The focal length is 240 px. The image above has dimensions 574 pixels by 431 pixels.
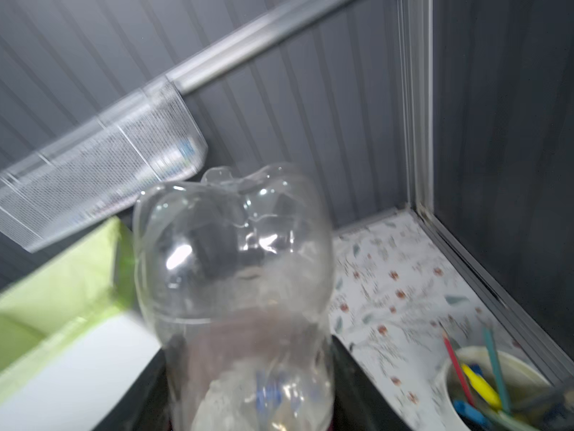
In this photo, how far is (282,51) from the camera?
0.404 metres

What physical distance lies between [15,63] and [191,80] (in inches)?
10.98

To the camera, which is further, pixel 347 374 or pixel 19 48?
pixel 19 48

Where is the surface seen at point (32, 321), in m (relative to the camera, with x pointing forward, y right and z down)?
(0.418, -0.507, 0.198)

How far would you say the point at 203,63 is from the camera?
380mm

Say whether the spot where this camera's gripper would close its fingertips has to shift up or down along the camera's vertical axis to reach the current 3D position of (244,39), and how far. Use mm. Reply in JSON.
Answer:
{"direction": "up", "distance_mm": 311}

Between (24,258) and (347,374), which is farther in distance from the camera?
(24,258)

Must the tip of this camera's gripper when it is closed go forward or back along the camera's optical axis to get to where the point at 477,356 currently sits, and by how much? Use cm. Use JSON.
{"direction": "forward", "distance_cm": 22.1}

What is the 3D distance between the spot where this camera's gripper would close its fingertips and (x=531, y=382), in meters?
0.346

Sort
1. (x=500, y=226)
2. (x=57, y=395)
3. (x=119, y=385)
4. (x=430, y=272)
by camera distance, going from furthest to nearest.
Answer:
(x=430, y=272), (x=500, y=226), (x=119, y=385), (x=57, y=395)

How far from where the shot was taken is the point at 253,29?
0.370m

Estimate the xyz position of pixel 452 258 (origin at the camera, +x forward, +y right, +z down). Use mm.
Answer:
(521, 316, 77)

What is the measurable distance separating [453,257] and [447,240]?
5.5cm

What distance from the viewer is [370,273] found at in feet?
1.780

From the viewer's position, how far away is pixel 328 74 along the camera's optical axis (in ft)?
1.447

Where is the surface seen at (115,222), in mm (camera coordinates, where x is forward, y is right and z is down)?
(411, -321, 13)

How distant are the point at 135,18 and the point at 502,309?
721 millimetres

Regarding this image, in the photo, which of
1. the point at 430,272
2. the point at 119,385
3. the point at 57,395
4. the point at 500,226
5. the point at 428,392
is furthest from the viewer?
the point at 430,272

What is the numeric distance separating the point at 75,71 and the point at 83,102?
1.88 inches

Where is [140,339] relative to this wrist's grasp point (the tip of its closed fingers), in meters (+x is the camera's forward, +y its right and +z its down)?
(0.235, -0.201, 0.121)

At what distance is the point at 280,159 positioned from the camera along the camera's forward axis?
524 mm

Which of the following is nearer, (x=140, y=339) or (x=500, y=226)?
(x=140, y=339)

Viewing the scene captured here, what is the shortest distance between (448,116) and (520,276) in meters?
0.261

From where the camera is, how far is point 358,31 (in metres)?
0.410

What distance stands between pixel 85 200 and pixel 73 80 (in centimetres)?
19.0

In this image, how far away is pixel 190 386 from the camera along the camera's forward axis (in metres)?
0.066

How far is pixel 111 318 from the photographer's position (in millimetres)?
289
